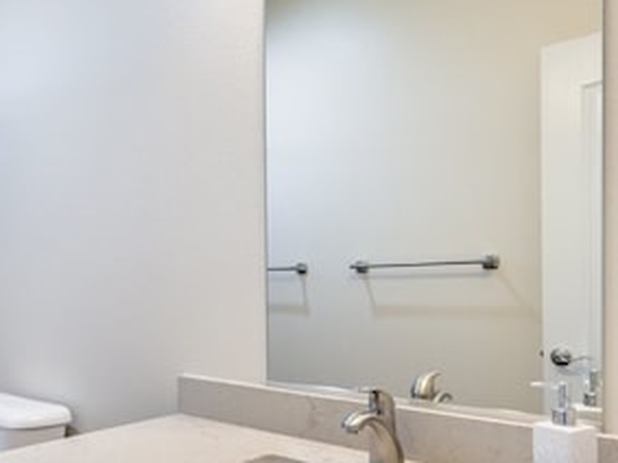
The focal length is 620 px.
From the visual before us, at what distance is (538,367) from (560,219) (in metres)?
0.26

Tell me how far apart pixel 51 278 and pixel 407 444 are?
4.20 ft

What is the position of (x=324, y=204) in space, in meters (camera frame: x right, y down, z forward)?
(0.03, -0.06, 1.41)

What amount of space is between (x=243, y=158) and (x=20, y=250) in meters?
1.03

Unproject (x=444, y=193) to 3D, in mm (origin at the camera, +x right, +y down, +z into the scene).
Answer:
(255, -69, 1280)

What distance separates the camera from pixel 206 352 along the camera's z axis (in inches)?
59.2

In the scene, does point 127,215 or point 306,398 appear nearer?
point 306,398

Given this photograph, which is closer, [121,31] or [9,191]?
[121,31]

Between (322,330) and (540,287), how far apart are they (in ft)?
1.49

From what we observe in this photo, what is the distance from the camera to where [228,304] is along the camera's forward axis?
1.48 m

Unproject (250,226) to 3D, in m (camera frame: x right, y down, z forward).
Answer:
(-0.15, -0.01, 1.46)

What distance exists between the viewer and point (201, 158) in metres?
1.54

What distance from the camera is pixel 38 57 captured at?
1991 millimetres

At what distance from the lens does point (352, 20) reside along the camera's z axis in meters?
1.40

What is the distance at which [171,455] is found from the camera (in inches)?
45.5

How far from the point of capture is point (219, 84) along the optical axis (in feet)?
5.00

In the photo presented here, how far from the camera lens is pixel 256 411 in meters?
1.37

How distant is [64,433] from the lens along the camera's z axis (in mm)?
1762

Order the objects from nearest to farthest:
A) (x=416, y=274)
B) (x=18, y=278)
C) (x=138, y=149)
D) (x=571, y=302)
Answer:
(x=571, y=302)
(x=416, y=274)
(x=138, y=149)
(x=18, y=278)

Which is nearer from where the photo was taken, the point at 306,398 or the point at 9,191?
the point at 306,398

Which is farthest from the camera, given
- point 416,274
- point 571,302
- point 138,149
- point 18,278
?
point 18,278

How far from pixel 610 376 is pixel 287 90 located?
862 mm

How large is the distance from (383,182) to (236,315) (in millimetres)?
454
